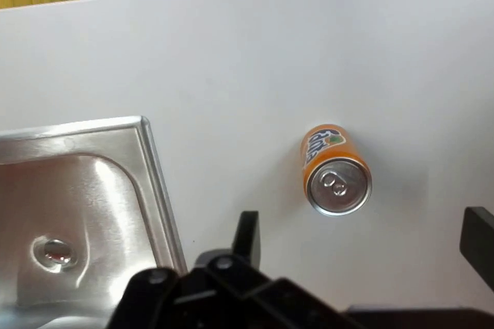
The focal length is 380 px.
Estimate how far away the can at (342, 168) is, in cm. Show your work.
Actual span ~ 5.3 cm
Edges: (302, 172), (367, 166)
Span in pixels = sqrt((367 - 302)**2 + (172 - 166)**2) = 65 px
Distance = focal length * actual span / span in pixels = 380 * 5.3 / 65 = 31.0 cm
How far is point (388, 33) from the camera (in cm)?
35.7
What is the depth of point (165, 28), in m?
0.357
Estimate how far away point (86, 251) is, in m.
0.567
